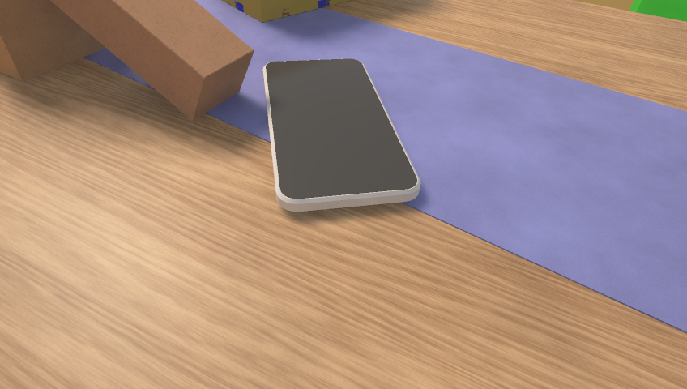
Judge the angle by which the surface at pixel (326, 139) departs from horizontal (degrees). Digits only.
0

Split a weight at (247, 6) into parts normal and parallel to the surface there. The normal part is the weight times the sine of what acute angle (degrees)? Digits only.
0

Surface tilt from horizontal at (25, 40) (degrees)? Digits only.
90

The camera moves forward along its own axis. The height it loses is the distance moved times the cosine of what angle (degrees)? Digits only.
48

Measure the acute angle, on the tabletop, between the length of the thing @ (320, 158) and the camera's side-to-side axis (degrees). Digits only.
80

